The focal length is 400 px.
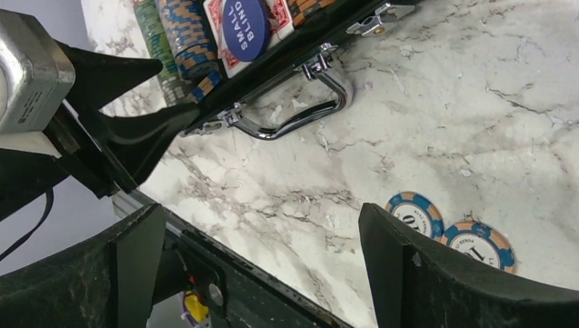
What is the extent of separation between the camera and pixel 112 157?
0.757ft

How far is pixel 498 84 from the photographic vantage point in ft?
0.626

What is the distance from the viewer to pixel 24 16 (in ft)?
0.568

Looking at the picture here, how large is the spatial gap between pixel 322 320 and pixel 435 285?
0.299 m

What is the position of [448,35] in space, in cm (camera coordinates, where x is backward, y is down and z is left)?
(-20.2, -6.5, -8.1)

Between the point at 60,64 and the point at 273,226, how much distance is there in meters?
0.235

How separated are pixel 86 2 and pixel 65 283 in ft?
2.074

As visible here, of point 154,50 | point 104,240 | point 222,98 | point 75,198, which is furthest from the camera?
point 75,198

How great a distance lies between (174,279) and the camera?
512 millimetres

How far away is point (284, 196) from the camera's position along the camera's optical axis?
1.123 feet

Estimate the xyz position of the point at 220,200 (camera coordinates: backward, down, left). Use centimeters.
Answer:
(-42.9, 4.0, 7.6)

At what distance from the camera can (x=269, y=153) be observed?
0.341m

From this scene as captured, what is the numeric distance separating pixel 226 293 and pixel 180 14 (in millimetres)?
322

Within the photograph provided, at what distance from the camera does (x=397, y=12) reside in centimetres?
19.7

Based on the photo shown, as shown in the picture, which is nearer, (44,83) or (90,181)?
(44,83)

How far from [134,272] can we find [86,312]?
2.9 cm

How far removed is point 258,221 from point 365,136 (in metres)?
0.165

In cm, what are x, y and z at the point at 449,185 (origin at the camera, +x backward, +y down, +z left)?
(-22.4, 1.2, -9.0)

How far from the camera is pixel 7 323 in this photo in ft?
0.198

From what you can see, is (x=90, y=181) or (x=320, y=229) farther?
(x=320, y=229)

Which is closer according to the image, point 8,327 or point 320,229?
point 8,327

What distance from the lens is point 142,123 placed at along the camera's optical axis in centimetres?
25.9

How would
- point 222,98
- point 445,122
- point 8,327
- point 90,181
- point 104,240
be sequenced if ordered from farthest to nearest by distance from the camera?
point 222,98 → point 90,181 → point 445,122 → point 104,240 → point 8,327
